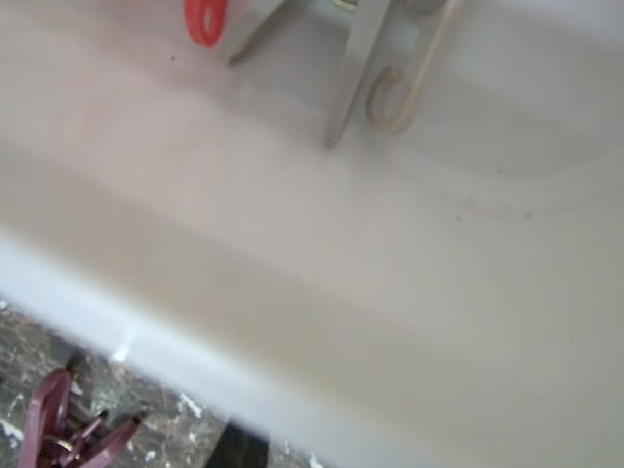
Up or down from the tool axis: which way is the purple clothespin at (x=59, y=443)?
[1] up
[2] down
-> 2
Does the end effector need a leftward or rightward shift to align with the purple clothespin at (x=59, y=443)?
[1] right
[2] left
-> 2
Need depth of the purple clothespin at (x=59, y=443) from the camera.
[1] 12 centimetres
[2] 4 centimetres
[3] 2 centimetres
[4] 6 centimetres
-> 1
